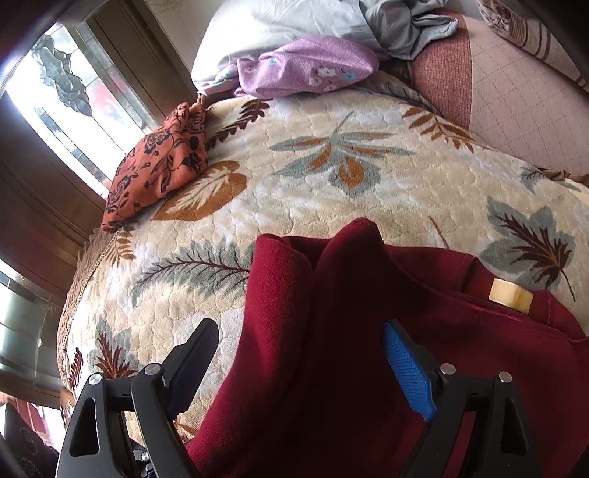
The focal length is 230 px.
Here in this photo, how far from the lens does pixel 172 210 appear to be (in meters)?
0.29

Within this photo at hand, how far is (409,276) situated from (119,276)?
376 millimetres

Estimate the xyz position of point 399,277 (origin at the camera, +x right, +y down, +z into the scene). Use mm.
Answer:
(71, 11, 145)

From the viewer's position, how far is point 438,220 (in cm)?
18.0

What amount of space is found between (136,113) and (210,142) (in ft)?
1.91

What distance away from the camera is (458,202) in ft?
0.60

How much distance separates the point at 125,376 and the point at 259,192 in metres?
0.28

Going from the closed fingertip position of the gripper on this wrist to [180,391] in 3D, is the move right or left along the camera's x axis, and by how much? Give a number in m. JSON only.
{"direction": "left", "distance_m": 0.044}

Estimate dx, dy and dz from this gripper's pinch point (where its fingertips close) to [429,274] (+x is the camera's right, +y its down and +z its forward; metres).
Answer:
(0.097, -0.027, 0.018)

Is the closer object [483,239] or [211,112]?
[483,239]

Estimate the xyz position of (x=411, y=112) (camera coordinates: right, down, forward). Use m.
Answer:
(0.159, -0.207, 0.235)

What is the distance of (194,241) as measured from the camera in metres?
0.25

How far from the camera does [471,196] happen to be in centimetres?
18.0

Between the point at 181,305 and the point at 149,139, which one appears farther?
the point at 149,139

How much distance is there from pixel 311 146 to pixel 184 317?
0.25 meters

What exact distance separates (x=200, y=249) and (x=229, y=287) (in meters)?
0.07

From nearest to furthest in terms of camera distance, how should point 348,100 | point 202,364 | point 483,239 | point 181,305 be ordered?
point 202,364 → point 483,239 → point 181,305 → point 348,100

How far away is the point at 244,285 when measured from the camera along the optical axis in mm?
206

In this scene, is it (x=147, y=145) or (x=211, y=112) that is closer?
(x=147, y=145)

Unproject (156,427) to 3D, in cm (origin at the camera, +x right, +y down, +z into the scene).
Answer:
(-3.9, 4.6, 4.1)

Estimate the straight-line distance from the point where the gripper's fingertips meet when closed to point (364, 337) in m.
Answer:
0.05

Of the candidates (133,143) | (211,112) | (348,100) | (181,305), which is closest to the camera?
(181,305)

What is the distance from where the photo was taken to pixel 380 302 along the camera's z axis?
145mm

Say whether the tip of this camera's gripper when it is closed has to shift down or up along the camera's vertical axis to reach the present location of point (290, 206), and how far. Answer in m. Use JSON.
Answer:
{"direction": "up", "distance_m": 0.092}

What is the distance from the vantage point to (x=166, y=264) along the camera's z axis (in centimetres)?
24.9

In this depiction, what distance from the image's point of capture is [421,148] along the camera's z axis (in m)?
0.22

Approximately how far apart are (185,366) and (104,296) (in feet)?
1.06
